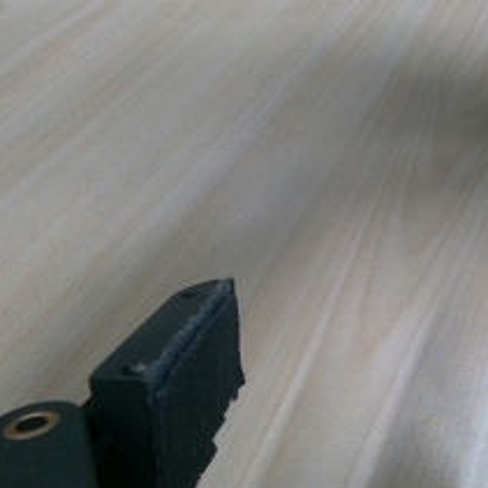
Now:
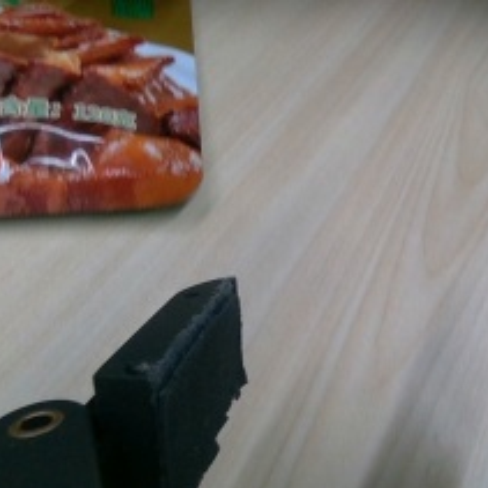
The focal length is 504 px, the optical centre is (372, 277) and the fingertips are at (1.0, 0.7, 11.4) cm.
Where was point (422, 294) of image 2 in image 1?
[403, 271]
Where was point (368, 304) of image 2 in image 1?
[353, 281]
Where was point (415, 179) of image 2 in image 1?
[394, 164]
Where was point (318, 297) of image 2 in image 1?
[305, 275]
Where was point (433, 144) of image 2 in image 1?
[411, 132]
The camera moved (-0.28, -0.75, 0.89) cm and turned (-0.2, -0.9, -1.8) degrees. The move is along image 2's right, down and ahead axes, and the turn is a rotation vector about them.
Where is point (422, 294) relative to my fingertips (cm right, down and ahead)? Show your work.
Match in image 1: (403, 271)
Lens distortion: small
Corrected for the turn = (403, 271) rotated by (0.2, 0.9, 1.8) degrees = (411, 270)
Shift in y = 270 - 294 = -24 px
Pixels from centre = 270 - 277 = -7 px
Depth = (focal length * move down - pixels from centre * move ahead) / shift = (504 * (-0.75) - (-7) * 0.89) / (-24) = (-378 - (-6.23)) / (-24) = -371.77 / (-24) = 15.5 cm
Right of the camera = (x - centre x) * depth / focal length = (422 - 372) * 15.5 / 504 = 1.5 cm
Down from the camera = (y - centre y) * depth / focal length = (294 - 277) * 15.5 / 504 = 0.5 cm
From the fingertips = (right, down, depth) - fingertips = (1.5, 0.5, 15.5) - (1.0, 0.7, 11.4) = (0.5, -0.2, 4.1) cm
Between the fingers? no
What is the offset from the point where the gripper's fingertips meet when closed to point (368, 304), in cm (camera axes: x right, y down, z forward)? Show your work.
Match in image 1: (353, 281)
Lens distortion: small
Corrected for the turn = (353, 281) rotated by (0.2, 0.9, 1.8) degrees = (361, 279)
Shift in y = 279 - 304 = -25 px
Pixels from centre = 279 - 277 = 2 px
Depth = (focal length * move down - pixels from centre * move ahead) / shift = (504 * (-0.75) - 2 * 0.89) / (-25) = (-378 - 1.78) / (-25) = -379.78 / (-25) = 15.2 cm
Right of the camera = (x - centre x) * depth / focal length = (368 - 372) * 15.2 / 504 = -0.1 cm
Down from the camera = (y - centre y) * depth / focal length = (304 - 277) * 15.2 / 504 = 0.8 cm
From the fingertips = (right, down, depth) - fingertips = (-0.1, 0.8, 15.2) - (1.0, 0.7, 11.4) = (-1.1, 0.1, 3.8) cm
Between the fingers? no
